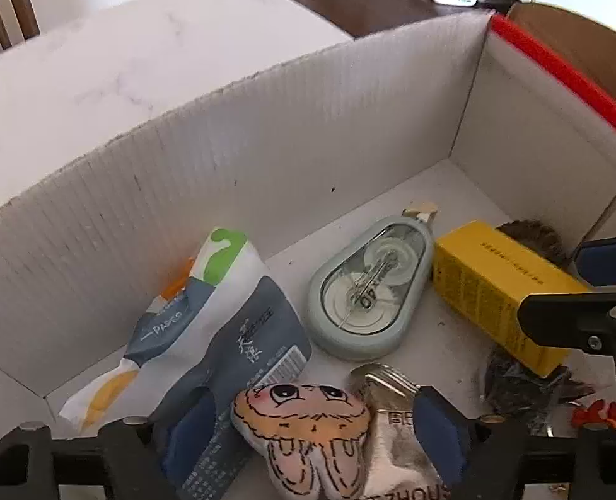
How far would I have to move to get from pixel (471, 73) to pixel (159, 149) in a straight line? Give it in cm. 16.9 centimetres
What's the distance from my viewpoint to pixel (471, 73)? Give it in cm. 23.2 centimetres
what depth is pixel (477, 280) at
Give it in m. 0.190 metres
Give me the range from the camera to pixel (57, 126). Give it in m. 0.312 metres
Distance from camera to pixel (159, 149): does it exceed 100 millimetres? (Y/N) Y
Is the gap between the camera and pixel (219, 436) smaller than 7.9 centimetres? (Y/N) N
